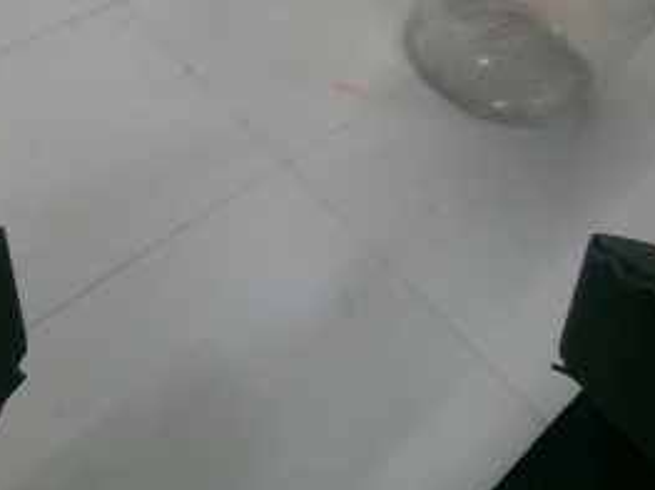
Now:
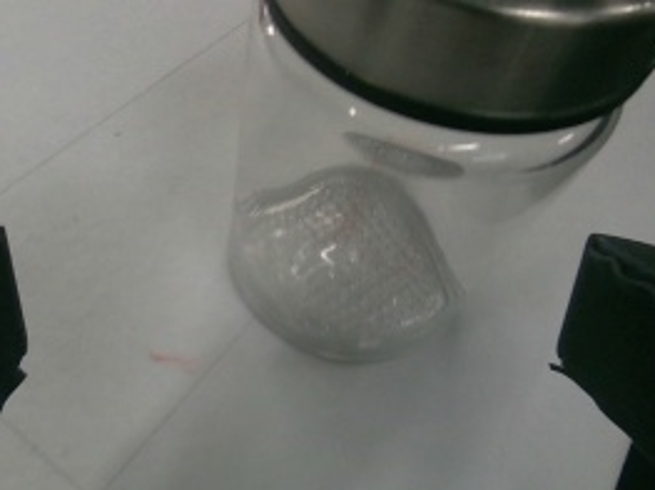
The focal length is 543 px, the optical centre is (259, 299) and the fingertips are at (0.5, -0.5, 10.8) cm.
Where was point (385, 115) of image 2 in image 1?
out of view
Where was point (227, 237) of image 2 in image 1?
[405, 19]
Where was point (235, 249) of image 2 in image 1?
[410, 31]
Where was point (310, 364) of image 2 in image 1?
[462, 116]
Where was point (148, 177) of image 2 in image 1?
out of view
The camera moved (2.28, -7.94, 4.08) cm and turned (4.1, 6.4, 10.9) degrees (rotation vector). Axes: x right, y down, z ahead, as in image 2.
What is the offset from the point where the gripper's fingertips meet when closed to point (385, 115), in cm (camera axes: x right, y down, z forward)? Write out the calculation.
In image 1: out of view, so can't triangulate
Estimated depth ≈ 15.5 cm
Right of the camera = (x − centre x) × depth ÷ focal length = (385 − 259) × 15.5 ÷ 543 = 3.6 cm
Down from the camera = (y − centre y) × depth ÷ focal length = (115 − 299) × 15.5 ÷ 543 = -5.3 cm
From the fingertips = (right, down, depth) − fingertips = (3.6, -5.3, 15.5) − (0.5, -0.5, 10.8) = (3.1, -4.8, 4.7) cm
Between the fingers? no
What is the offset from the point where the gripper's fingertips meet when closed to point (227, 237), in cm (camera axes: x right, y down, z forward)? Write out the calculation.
In image 1: (405, 19)
Lens distortion: small
Corrected for the turn = (405, 19) rotated by (-4.1, -6.4, -10.9) degrees = (289, 55)
Parallax in y = 55 − 237 = -182 px
Pixels from centre = 55 − 299 = -244 px
Depth = (focal length × move down − pixels from centre × move ahead) ÷ parallax = (543 × (-7.94) − (-244) × 4.08) ÷ (-182) = (-4311.42 − (-995.52)) ÷ (-182) = -3315.9 ÷ (-182) = 18.2 cm
Right of the camera = (x − centre x) × depth ÷ focal length = (227 − 259) × 18.2 ÷ 543 = -1.1 cm
Down from the camera = (y − centre y) × depth ÷ focal length = (237 − 299) × 18.2 ÷ 543 = -2.1 cm
From the fingertips = (right, down, depth) − fingertips = (-1.1, -2.1, 18.2) − (0.5, -0.5, 10.8) = (-1.6, -1.6, 7.4) cm
Between the fingers? no
